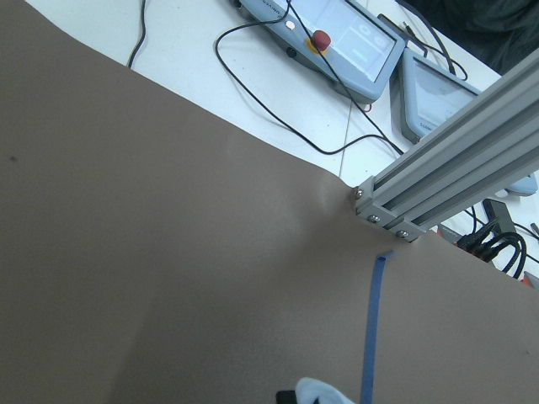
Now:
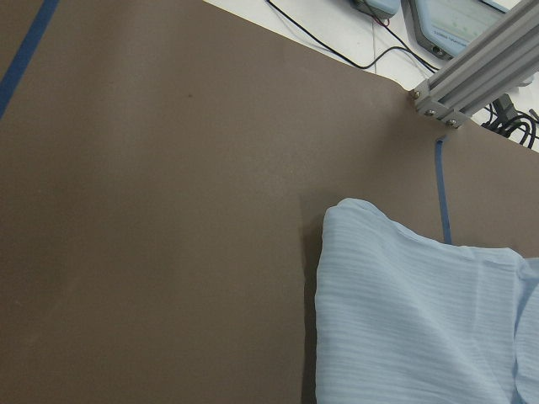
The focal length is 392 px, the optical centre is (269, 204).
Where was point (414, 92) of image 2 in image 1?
[357, 190]
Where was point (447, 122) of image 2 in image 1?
[397, 233]
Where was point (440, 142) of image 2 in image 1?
[382, 259]
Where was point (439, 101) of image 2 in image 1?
[383, 206]
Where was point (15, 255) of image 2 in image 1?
out of view
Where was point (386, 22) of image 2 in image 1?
[368, 106]
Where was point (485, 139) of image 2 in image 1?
[449, 259]
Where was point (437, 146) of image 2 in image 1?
[378, 264]
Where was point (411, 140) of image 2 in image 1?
[342, 251]
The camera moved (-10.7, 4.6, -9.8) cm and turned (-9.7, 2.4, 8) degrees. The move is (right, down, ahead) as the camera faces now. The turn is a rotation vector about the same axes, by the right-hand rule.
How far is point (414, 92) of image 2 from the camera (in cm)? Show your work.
Same point in image 1: (357, 190)
Lens distortion: small
Corrected for the turn = (357, 190) rotated by (9.7, -2.4, -8) degrees = (334, 112)
Parallax in x = 334 - 414 = -80 px
Pixels from centre = 334 - 269 = 65 px
Depth = (focal length · move right - pixels from centre · move ahead) / parallax = (392 · (-10.7) - 65 · (-9.8)) / (-80) = (-4194.4 - (-637)) / (-80) = -3557.4 / (-80) = 44.5 cm
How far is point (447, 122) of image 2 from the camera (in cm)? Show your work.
Same point in image 1: (397, 233)
Lens distortion: small
Corrected for the turn = (397, 233) rotated by (9.7, -2.4, -8) degrees = (378, 150)
Parallax in x = 378 - 447 = -69 px
Pixels from centre = 378 - 269 = 109 px
Depth = (focal length · move right - pixels from centre · move ahead) / parallax = (392 · (-10.7) - 109 · (-9.8)) / (-69) = (-4194.4 - (-1068.2)) / (-69) = -3126.2 / (-69) = 45.3 cm
